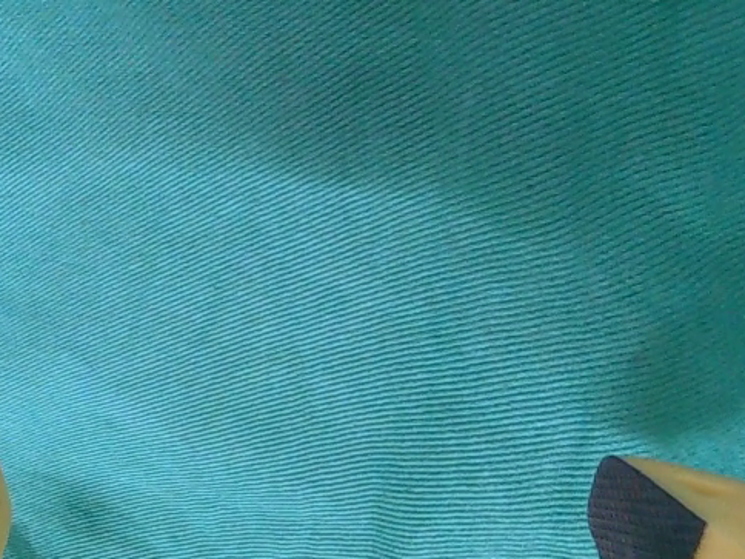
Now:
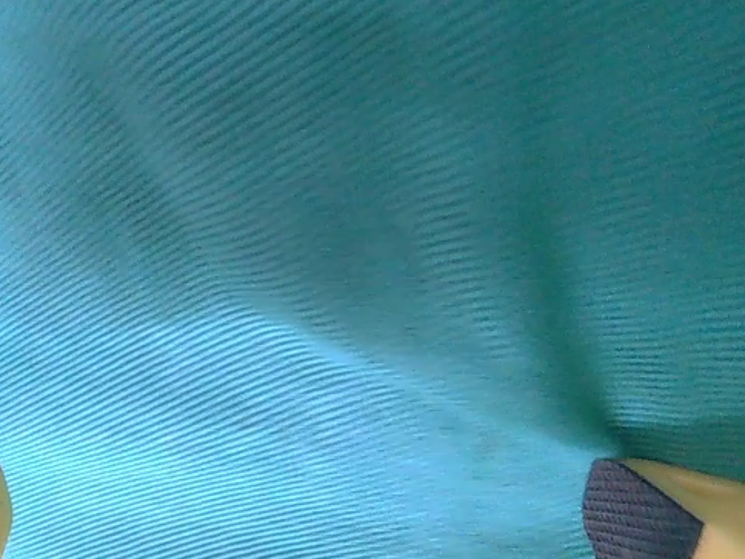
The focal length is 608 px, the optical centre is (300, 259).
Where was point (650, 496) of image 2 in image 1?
on the gripper
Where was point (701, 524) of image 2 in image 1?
on the gripper
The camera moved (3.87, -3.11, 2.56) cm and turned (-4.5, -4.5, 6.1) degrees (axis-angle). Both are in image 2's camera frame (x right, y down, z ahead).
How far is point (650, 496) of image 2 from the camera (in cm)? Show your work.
Same point in image 1: it moves with the camera, so can't triangulate
Estimated depth ≈ 7.8 cm
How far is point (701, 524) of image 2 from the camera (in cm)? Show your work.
Same point in image 1: it moves with the camera, so can't triangulate
Estimated depth ≈ 6.9 cm
